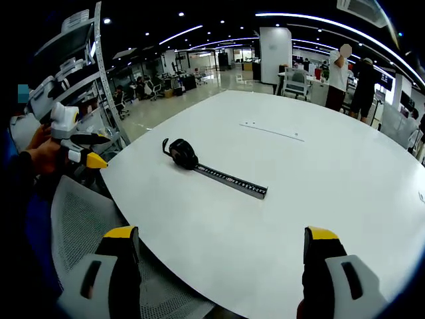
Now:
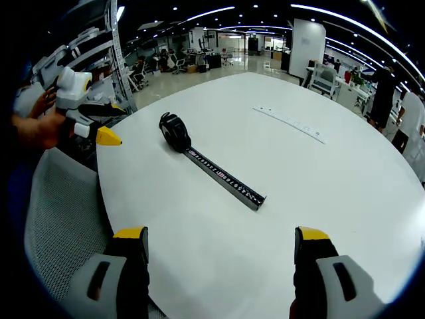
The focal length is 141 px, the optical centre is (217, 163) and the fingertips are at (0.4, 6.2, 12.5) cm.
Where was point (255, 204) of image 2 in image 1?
[262, 194]
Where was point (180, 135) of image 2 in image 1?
[189, 155]
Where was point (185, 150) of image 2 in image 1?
[195, 167]
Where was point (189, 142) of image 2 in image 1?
[196, 160]
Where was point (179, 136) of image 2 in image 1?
[189, 156]
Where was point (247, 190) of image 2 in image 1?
[252, 186]
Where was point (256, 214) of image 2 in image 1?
[262, 202]
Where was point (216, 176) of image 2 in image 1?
[226, 181]
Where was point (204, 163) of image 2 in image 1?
[213, 174]
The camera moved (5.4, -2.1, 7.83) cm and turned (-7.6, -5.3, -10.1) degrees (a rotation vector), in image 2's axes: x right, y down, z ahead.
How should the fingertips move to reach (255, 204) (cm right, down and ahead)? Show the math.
In image 1: (262, 194)
Lens distortion: small
Corrected for the turn = (262, 194) rotated by (7.6, 5.3, 10.1) degrees = (271, 184)
Disparity in y = 184 - 204 = -20 px
Pixels from centre = 184 - 163 = 21 px
Depth = (focal length × move down - pixels from centre × move ahead) / disparity = (141 × (-2.1) - 21 × 7.83) / (-20) = (-296.1 - 164.43) / (-20) = -460.53 / (-20) = 23.0 cm
Right of the camera ≈ 6.5 cm
Down from the camera ≈ 7.2 cm
From the fingertips = (right, down, depth) - fingertips = (6.5, 7.2, 23.0) - (0.4, 6.2, 12.5) = (6.1, 1.0, 10.5) cm
Between the fingers? no
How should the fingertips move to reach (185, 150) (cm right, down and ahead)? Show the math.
In image 1: (195, 167)
Lens distortion: small
Corrected for the turn = (195, 167) rotated by (7.6, 5.3, 10.1) degrees = (209, 146)
Disparity in x = 209 - 185 = 24 px
Pixels from centre = 209 - 217 = -8 px
Depth = (focal length × move right - pixels from centre × move ahead) / disparity = (141 × 5.4 - (-8) × 7.83) / 24 = (761.4 - (-62.64)) / 24 = 824.04 / 24 = 34.3 cm
Right of the camera ≈ -8.0 cm
Down from the camera ≈ -3.1 cm
From the fingertips = (right, down, depth) - fingertips = (-8.0, -3.1, 34.3) - (0.4, 6.2, 12.5) = (-8.4, -9.3, 21.8) cm
Between the fingers? no
